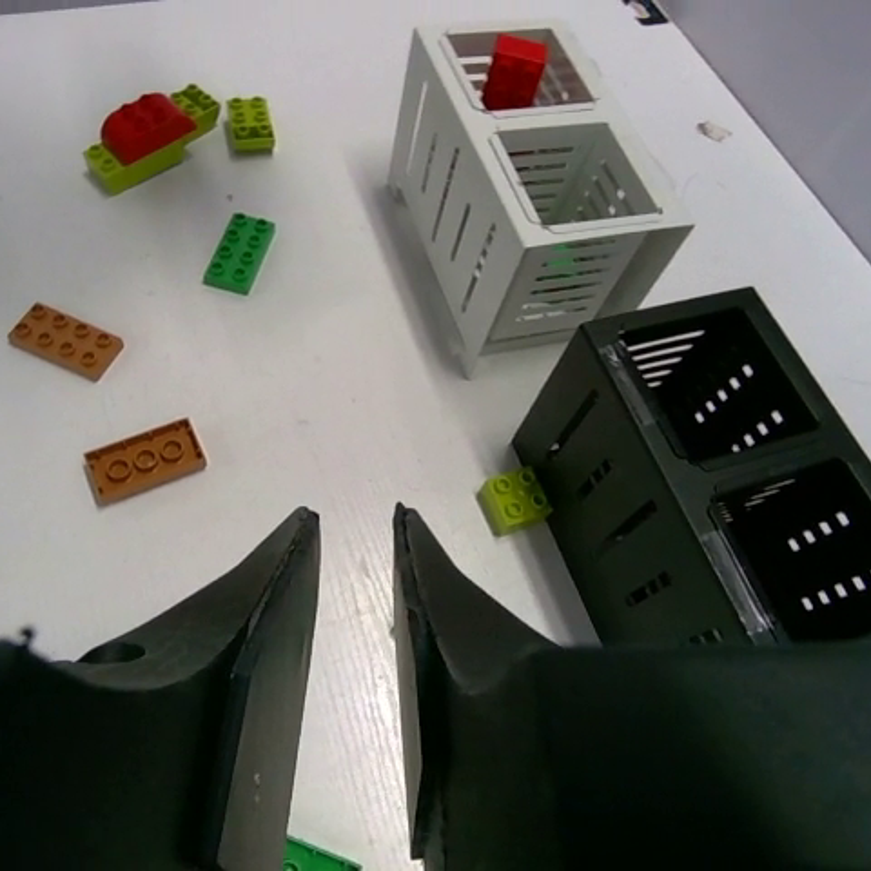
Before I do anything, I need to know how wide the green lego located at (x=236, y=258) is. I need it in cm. 3.1
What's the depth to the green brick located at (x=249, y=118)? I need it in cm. 54.7
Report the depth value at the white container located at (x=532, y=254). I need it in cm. 37.8
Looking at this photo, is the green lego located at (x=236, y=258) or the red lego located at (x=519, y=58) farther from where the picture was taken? green lego
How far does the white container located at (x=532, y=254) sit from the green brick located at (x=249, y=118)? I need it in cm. 29.2
